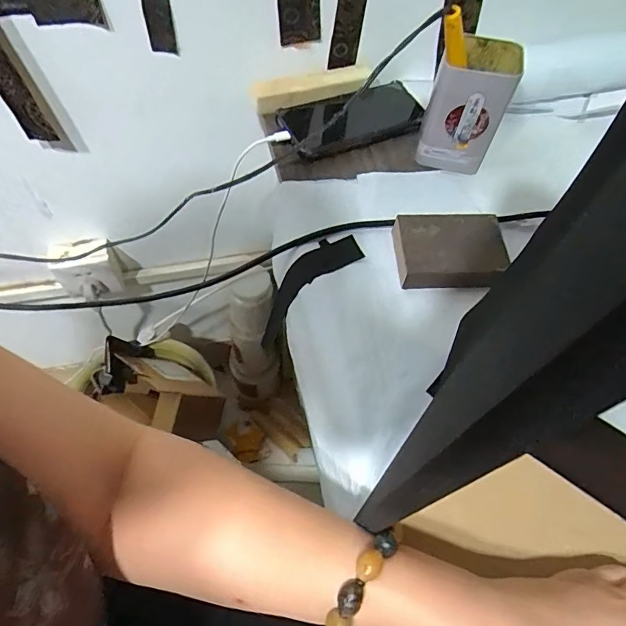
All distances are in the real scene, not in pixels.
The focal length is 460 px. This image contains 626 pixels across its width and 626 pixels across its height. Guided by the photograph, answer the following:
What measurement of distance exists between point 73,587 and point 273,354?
0.76 m

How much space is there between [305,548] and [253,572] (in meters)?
0.03

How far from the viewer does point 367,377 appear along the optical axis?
0.39m

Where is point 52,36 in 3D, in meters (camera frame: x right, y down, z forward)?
(-0.260, -0.276, 0.463)

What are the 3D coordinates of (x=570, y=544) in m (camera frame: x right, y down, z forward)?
(0.176, 0.158, 0.316)

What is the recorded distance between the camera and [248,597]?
0.837 ft

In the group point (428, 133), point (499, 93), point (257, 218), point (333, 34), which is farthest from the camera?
point (257, 218)

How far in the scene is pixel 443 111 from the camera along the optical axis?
1.485 feet

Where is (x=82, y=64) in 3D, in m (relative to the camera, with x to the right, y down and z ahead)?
(-0.246, -0.265, 0.494)

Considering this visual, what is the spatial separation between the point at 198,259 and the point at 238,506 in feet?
1.86

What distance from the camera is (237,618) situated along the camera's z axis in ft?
1.59

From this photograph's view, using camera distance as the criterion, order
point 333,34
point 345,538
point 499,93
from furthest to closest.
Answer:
1. point 333,34
2. point 499,93
3. point 345,538

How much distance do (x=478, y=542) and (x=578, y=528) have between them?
72 millimetres

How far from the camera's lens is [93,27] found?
1.522 feet

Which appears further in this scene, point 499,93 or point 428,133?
point 428,133

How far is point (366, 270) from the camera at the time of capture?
43.7cm

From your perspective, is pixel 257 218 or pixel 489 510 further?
pixel 257 218

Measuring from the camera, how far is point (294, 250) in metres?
0.45

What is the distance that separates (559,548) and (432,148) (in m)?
0.38

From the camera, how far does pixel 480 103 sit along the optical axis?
1.427 feet

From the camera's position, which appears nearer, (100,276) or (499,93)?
(499,93)

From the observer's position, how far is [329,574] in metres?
0.25

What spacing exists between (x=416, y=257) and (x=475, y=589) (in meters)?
0.26
